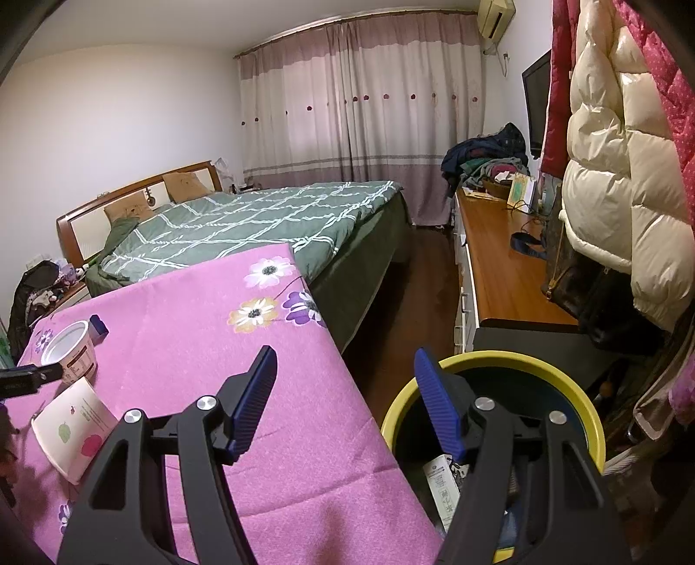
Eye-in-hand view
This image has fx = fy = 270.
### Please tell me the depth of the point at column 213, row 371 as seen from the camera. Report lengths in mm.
222 mm

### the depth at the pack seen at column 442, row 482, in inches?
8.7 in

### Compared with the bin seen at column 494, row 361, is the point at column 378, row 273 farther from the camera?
Yes

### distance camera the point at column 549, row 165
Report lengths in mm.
422 mm

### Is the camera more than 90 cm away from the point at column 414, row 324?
Yes

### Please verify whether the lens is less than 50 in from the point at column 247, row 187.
No

